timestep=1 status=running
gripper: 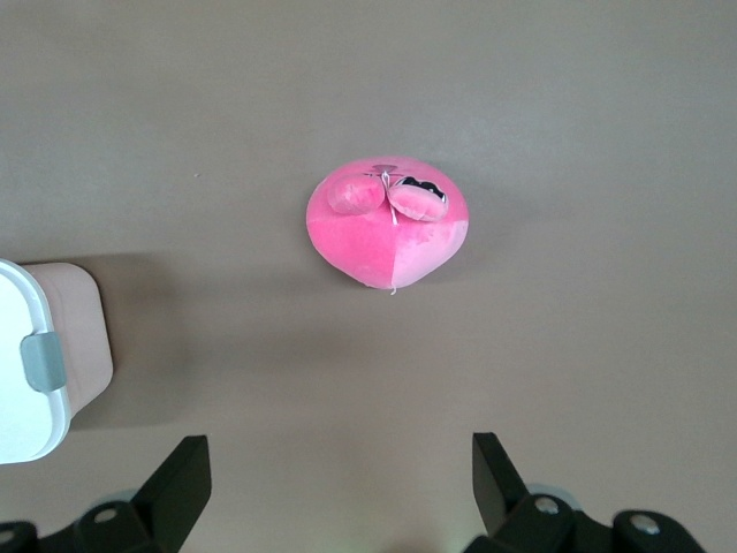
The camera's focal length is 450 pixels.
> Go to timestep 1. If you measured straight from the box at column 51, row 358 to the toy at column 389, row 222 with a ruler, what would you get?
15.9 inches
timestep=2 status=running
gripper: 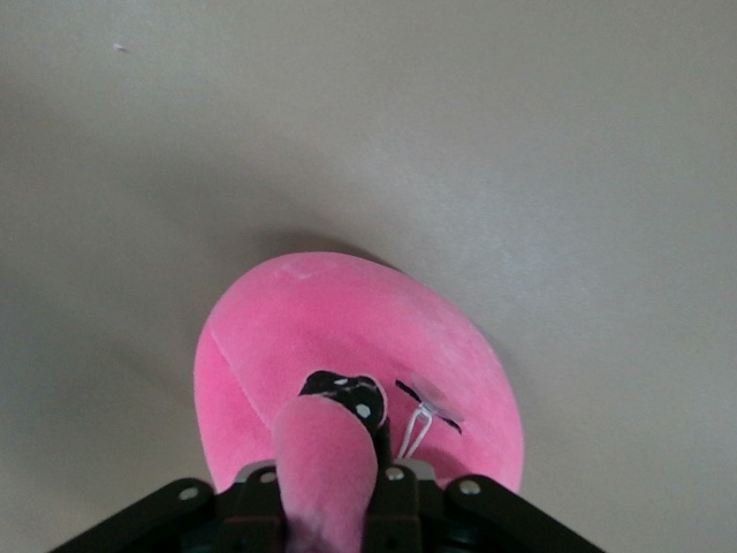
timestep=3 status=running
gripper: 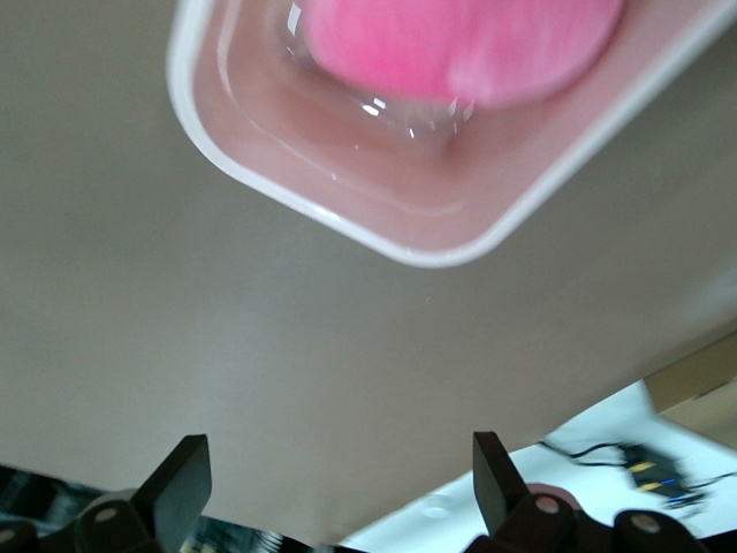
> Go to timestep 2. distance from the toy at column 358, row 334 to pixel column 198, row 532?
5.3 inches
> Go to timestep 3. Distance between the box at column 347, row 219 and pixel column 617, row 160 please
11.1 inches
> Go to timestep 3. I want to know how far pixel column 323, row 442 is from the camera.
31.9 inches
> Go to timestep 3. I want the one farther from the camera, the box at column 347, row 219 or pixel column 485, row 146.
pixel column 485, row 146
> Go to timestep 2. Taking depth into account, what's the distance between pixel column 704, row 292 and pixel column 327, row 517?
11.4 inches
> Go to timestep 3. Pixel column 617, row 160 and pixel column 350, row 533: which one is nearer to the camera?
pixel column 617, row 160
